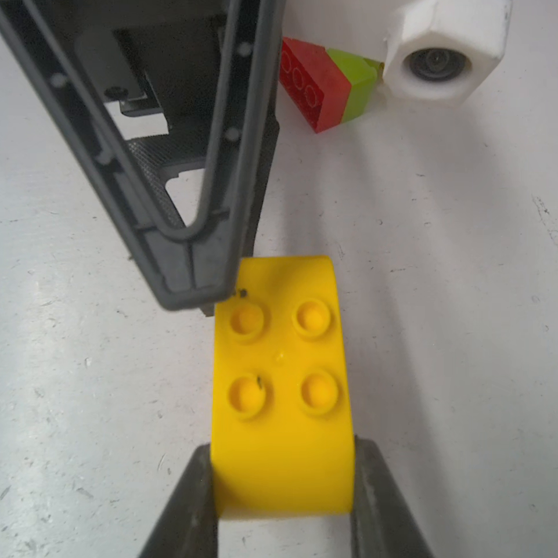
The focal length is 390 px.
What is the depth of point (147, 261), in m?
0.069
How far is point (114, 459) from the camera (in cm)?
16.7
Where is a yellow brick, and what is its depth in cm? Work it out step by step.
Pixel: (284, 442)
Edges: (213, 388), (347, 386)
Apparent size = √((347 − 213)² + (388 − 386)²) = 134 px
Actual size ≈ 3.0 cm
Distance = focal length × actual size / apparent size = 390 × 3.0 / 134 = 8.7 cm
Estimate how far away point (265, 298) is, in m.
0.096
